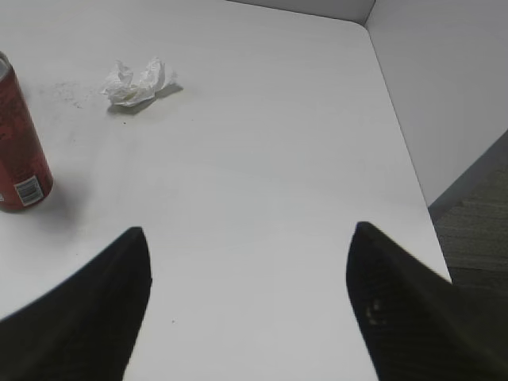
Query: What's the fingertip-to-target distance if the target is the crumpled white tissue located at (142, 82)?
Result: approx 39 cm
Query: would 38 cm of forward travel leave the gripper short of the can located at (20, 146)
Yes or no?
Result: No
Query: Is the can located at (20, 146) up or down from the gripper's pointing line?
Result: Down
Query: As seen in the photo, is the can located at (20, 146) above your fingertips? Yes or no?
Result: Yes
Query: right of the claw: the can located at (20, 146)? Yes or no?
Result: No
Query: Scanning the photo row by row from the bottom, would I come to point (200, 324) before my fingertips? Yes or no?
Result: Yes
